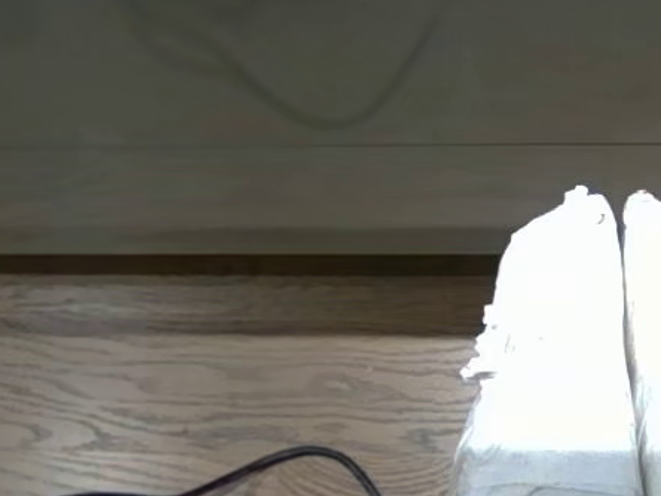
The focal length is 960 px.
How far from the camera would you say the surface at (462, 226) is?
70.5 centimeters
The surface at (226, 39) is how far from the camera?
44.5 centimeters
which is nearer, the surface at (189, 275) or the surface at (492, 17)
The surface at (492, 17)
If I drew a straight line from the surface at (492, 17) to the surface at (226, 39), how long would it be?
12.0 centimeters
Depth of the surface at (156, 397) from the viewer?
91.3 centimeters
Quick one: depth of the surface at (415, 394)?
85.6 centimeters
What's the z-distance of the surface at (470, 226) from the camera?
70.4 centimeters
